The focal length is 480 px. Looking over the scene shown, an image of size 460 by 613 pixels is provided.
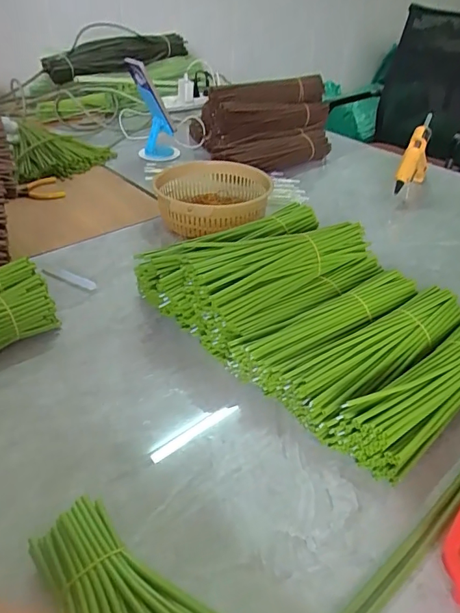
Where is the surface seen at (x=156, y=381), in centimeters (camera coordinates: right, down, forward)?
(-8.3, 8.5, 55.1)

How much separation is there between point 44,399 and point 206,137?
91.9 cm

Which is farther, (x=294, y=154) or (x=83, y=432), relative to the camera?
(x=294, y=154)

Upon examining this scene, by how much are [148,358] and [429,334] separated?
0.335 m

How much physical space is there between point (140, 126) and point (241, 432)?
3.913ft

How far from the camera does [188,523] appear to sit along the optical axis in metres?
0.417

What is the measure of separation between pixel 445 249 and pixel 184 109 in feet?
3.480

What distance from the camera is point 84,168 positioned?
109.8 cm

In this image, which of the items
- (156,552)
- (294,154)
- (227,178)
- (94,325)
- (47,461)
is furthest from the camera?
(294,154)

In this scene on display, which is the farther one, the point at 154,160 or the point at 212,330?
the point at 154,160

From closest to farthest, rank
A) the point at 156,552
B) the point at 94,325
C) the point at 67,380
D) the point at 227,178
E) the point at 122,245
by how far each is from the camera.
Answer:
1. the point at 156,552
2. the point at 67,380
3. the point at 94,325
4. the point at 122,245
5. the point at 227,178

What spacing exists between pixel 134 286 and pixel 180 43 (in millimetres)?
1637

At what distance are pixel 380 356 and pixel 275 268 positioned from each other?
162 mm

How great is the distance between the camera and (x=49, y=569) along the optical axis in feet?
1.112

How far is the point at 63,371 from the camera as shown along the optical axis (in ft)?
1.844

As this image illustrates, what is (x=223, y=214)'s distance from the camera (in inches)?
31.32

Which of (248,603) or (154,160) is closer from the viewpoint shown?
(248,603)

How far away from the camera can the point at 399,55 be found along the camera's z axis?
2274mm

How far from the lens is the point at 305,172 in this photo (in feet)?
3.848

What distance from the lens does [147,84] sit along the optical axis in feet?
3.685

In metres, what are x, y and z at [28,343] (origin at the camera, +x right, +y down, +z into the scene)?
(-0.249, 0.046, 0.597)

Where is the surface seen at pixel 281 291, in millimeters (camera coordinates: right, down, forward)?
(63, -18, 592)

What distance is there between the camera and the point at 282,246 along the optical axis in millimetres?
608
